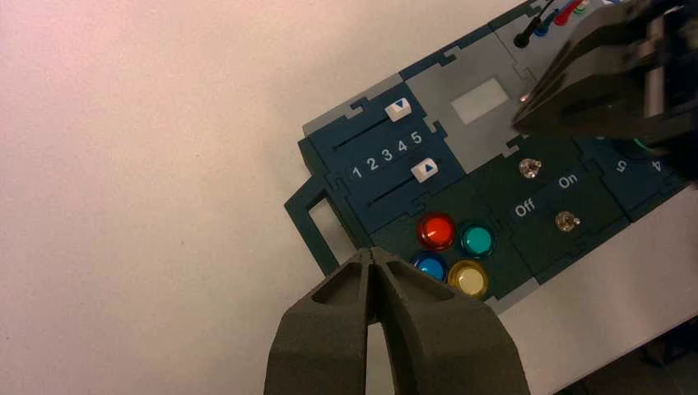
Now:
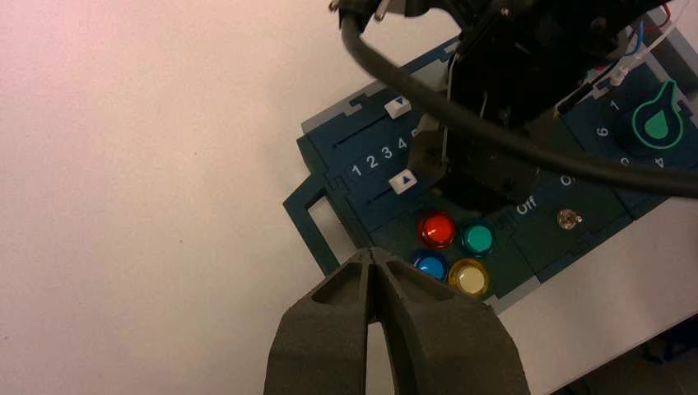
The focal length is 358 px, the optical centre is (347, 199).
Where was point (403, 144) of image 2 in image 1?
[403, 146]
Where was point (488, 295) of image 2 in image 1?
[487, 296]
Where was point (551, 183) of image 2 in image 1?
[549, 186]
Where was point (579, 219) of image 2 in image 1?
[577, 221]
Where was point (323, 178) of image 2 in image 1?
[324, 180]
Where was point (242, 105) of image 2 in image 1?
[243, 108]
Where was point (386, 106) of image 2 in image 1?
[386, 109]
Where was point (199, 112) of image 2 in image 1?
[201, 114]
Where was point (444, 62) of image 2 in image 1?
[442, 67]
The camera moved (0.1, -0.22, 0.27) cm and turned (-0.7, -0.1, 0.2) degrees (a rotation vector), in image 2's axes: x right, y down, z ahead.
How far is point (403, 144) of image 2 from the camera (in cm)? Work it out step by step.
Same point in image 1: (403, 146)
Lens distortion: small
With the camera's turn undone = (403, 146) rotated by (0.7, 0.1, -0.2) degrees = (404, 141)
Disparity in y = 141 − 144 = -3 px, too small to triangulate
Depth by eye ≈ 30.3 cm
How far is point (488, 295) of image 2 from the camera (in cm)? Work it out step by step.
Same point in image 1: (487, 296)
Lens distortion: small
With the camera's turn undone = (487, 296) rotated by (0.7, 0.1, -0.2) degrees = (488, 291)
Disparity in y = 291 − 295 = -4 px, too small to triangulate
Depth by eye ≈ 28.7 cm
